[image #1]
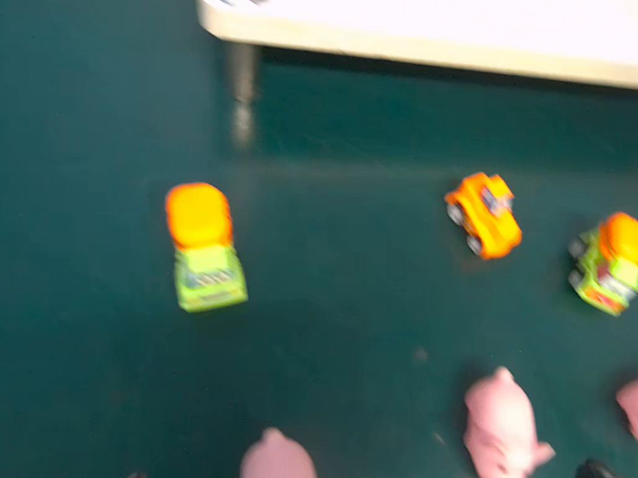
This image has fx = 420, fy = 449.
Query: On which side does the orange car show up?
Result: right
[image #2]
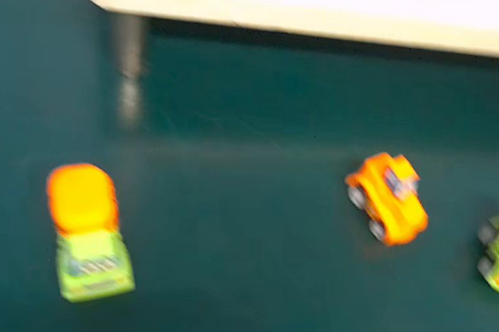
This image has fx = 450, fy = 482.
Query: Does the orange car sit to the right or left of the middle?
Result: right
